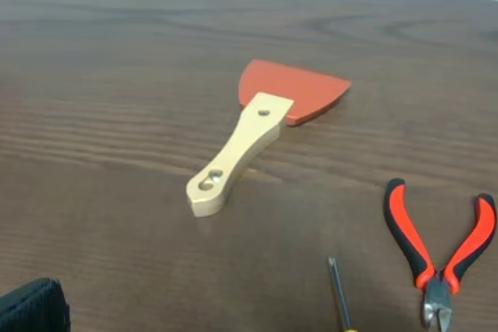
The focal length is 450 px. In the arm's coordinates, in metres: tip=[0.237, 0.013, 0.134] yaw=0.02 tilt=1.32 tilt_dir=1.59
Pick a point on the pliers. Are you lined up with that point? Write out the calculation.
Pliers: pixel (439, 284)
Where the gripper would land if lowered straight down: below the image
Error right in the image ~ 0.086 m
Error up in the image ~ 0.093 m
Image right, in the arm's axes = (cos(yaw), sin(yaw)) = (cos(0.02), sin(0.02)) = (1.000, 0.020)
Image up, in the arm's axes = (-sin(yaw), cos(yaw)) = (-0.020, 1.000)
Move = error right * image right + error up * image up = 0.086 * (1.000, 0.020) + 0.093 * (-0.020, 1.000) = (0.084, 0.095) m
Target = tip + move = (0.237, 0.013) + (0.084, 0.095) = (0.321, 0.108) m
Distance to move = sqrt(0.084**2 + 0.095**2) = 0.127 m
Lined up (within 0.02 m)? 0.127 >= 0.02, so no
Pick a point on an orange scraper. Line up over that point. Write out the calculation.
Orange scraper: pixel (287, 93)
Where the gripper would land if lowered straight down: below the image
Error right in the image ~ -0.001 m
Error up in the image ~ 0.274 m
Image right, in the arm's axes = (cos(yaw), sin(yaw)) = (cos(0.02), sin(0.02)) = (1.000, 0.020)
Image up, in the arm's axes = (-sin(yaw), cos(yaw)) = (-0.020, 1.000)
Move = error right * image right + error up * image up = -0.001 * (1.000, 0.020) + 0.274 * (-0.020, 1.000) = (-0.006, 0.274) m
Target = tip + move = (0.237, 0.013) + (-0.006, 0.274) = (0.231, 0.287) m
Distance to move = sqrt((-0.006)**2 + 0.274**2) = 0.274 m
Lined up before moving (within 0.02 m)? 0.274 >= 0.02, so no
